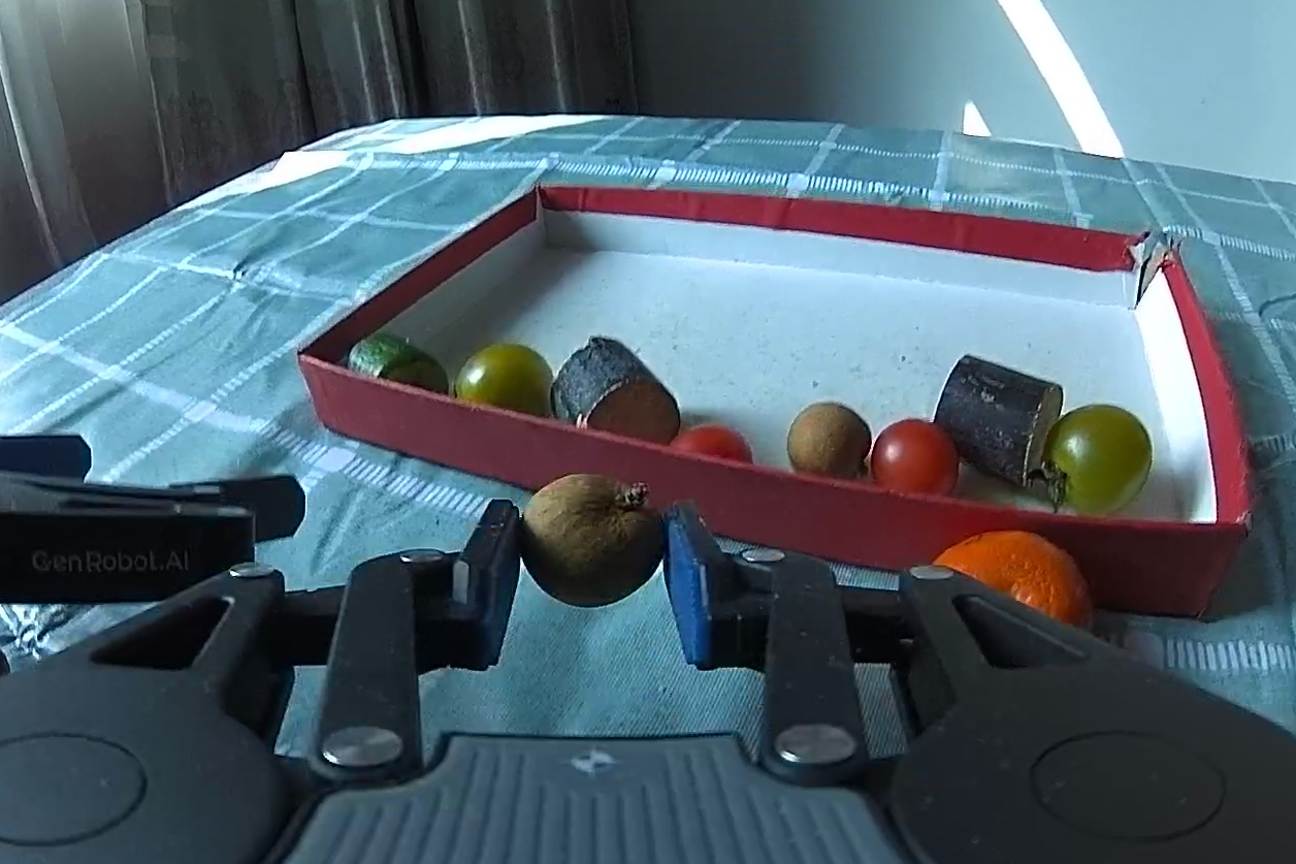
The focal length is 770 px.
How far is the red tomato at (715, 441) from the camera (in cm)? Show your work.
Physical size ≈ 2.2 cm
Endpoints: (676, 435), (748, 446)
Size in pixels = √((748 − 676)² + (446 − 435)²) = 73 px
Depth = focal length × physical size ÷ size in pixels = 770 × 2.2 ÷ 73 = 23.2 cm
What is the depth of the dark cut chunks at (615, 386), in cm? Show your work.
Physical size ≈ 4.0 cm
Endpoints: (557, 373), (676, 401)
Size in pixels = √((676 − 557)² + (401 − 373)²) = 122 px
Depth = focal length × physical size ÷ size in pixels = 770 × 4.0 ÷ 122 = 25.2 cm
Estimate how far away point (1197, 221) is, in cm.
37.2
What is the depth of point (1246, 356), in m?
0.250
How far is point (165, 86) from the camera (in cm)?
80.2
